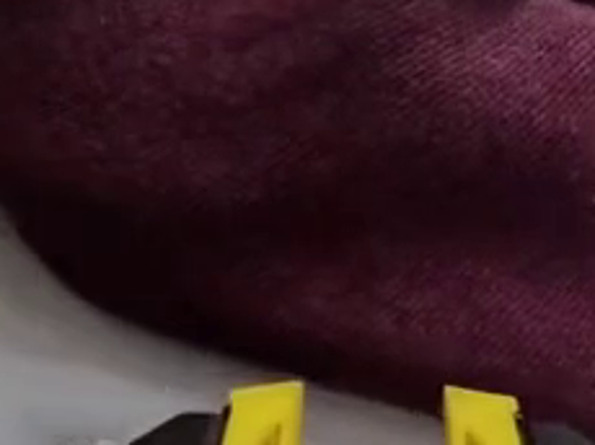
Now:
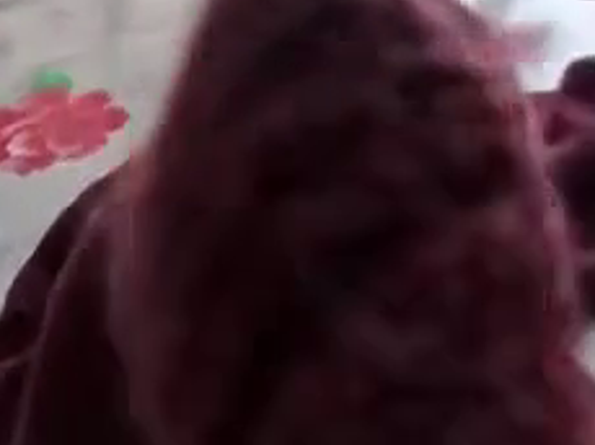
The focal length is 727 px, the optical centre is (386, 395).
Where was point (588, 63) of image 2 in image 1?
out of view
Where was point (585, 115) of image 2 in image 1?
out of view
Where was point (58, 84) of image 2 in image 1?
out of view
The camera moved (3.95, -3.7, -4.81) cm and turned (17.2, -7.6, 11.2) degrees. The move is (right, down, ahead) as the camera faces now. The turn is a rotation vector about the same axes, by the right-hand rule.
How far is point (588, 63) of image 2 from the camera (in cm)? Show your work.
Same point in image 1: out of view, so can't triangulate
Depth by eye: about 49.8 cm
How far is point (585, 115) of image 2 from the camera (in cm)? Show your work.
Same point in image 1: out of view, so can't triangulate
Depth by eye: about 47.5 cm
